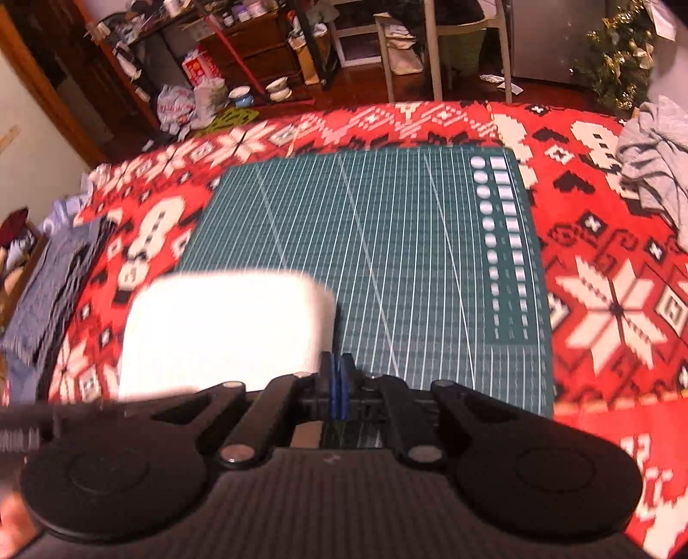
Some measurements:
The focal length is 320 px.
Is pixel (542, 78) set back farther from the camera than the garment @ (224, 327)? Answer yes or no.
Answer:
Yes
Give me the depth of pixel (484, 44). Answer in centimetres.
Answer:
Approximately 106.9 cm
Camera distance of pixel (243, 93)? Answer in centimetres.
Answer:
Approximately 153.8 cm
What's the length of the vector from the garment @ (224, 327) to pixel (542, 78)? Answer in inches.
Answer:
Approximately 68.2 in
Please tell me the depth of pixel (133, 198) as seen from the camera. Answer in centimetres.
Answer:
Approximately 38.0 cm
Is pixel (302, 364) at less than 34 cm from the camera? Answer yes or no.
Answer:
Yes
